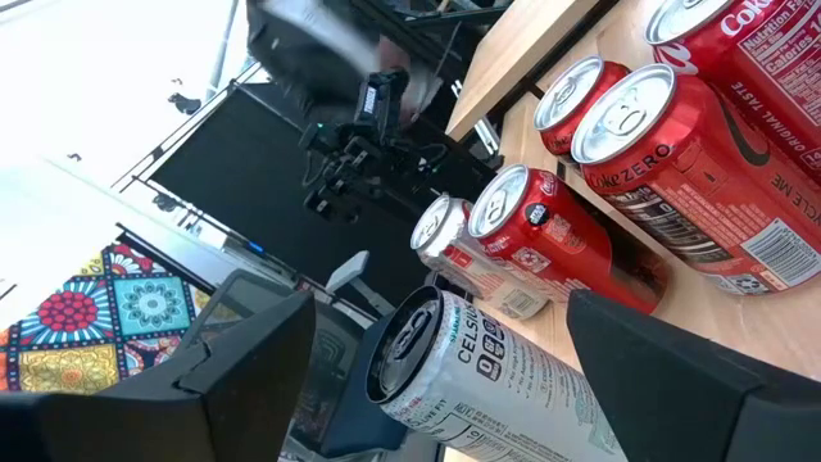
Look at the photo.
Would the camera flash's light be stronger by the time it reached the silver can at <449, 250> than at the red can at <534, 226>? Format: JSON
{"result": "no"}

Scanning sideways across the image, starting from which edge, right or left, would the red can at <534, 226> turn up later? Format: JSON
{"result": "left"}

